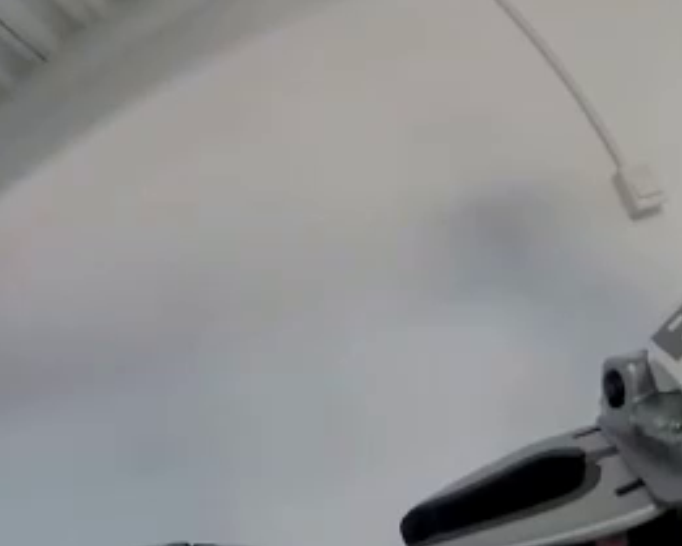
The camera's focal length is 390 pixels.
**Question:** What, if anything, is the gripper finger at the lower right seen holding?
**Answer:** The gripper isn't seen holding anything.

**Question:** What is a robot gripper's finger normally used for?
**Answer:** Grasping and holding objects

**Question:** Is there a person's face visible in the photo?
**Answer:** No, there isn't.

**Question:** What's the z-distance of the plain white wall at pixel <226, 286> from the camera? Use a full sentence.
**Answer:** Measured from the camera, the plain white wall at pixel <226, 286> is 83.2 centimetres away.

